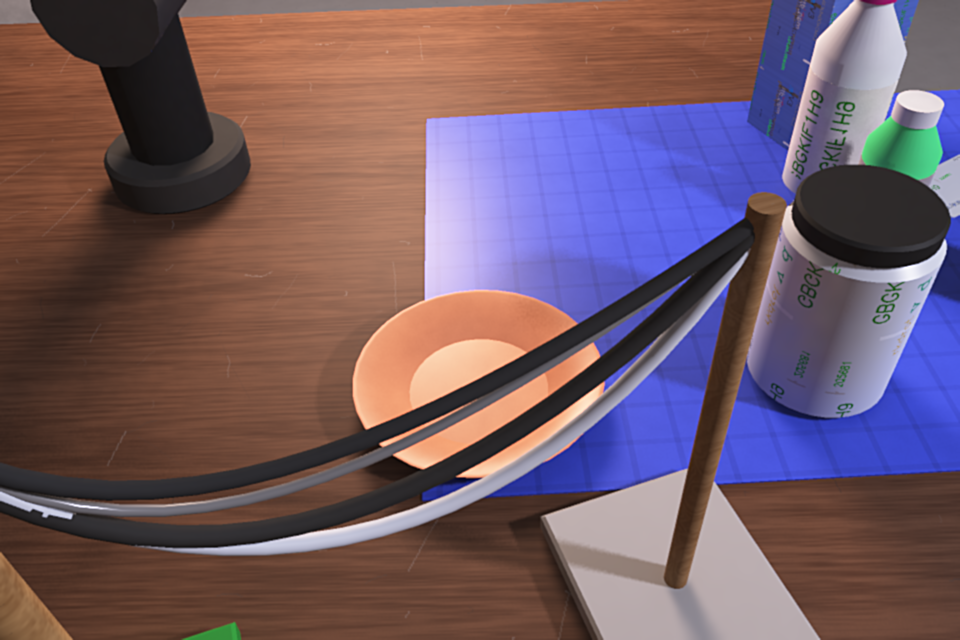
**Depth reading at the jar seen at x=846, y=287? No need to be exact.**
Approx. 0.45 m

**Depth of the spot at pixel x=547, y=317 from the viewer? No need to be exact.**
Approx. 0.58 m

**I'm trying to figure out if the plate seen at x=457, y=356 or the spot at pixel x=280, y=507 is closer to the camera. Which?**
The spot at pixel x=280, y=507

